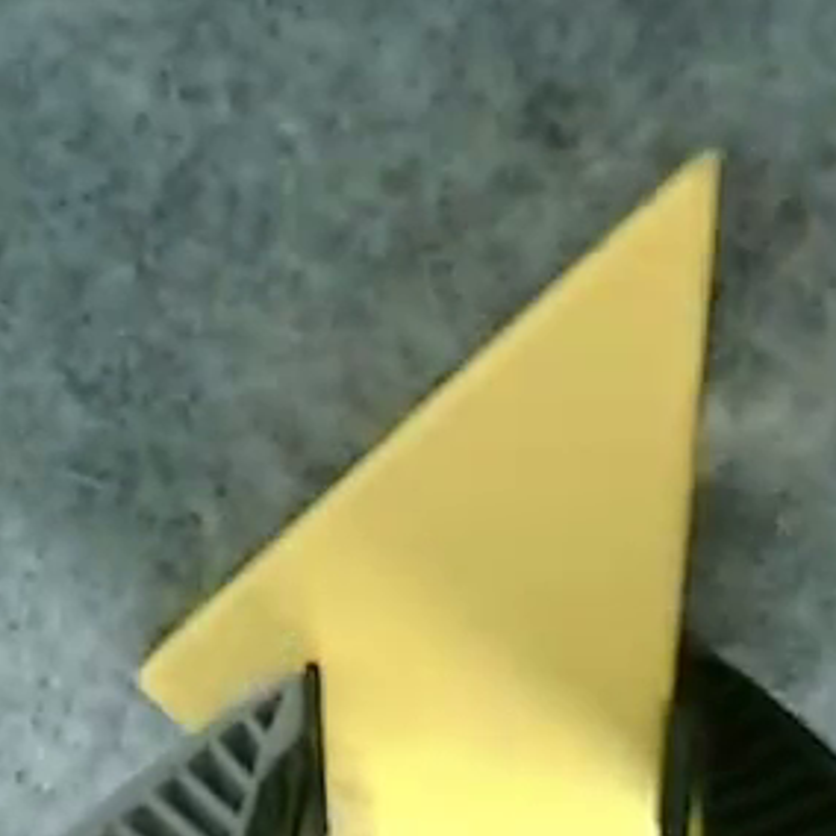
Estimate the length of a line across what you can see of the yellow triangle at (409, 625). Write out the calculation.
Real size ≈ 4.5 cm
Opposite edges: (201, 608), (676, 649)
Size in pixels = sqrt((676 - 201)^2 + (649 - 608)^2) = 477 px
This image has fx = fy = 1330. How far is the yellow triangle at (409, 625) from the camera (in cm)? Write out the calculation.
Distance = focal length * real size / size in pixels = 1330 * 4.5 / 477 = 12.5 cm
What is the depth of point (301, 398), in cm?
12.3
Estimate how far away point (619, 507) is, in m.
0.116
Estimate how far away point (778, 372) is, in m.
0.116
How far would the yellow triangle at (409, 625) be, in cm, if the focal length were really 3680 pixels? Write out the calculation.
Distance = focal length * real size / size in pixels = 3680 * 4.5 / 477 = 34.7 cm
